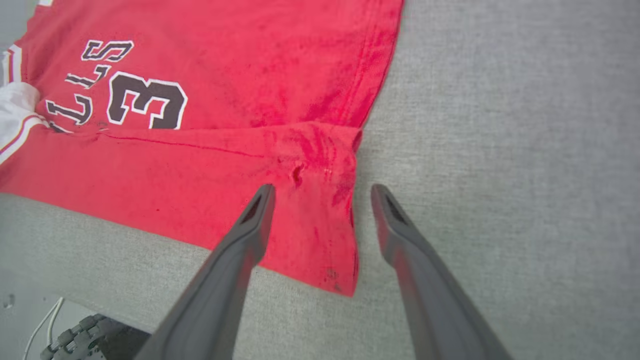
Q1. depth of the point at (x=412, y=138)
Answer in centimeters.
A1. I'd say 14.1 centimeters.

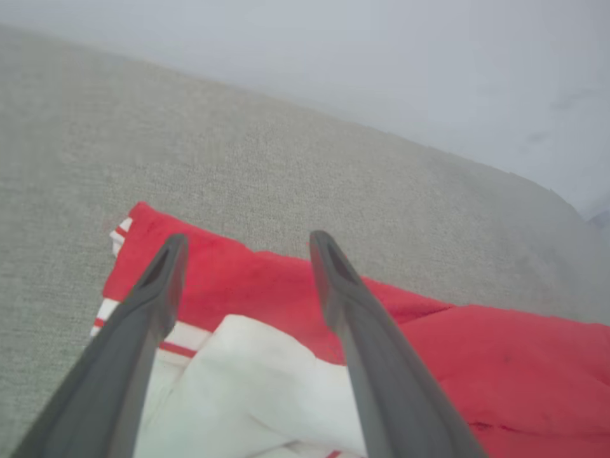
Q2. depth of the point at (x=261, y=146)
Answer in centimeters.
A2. I'd say 30.1 centimeters.

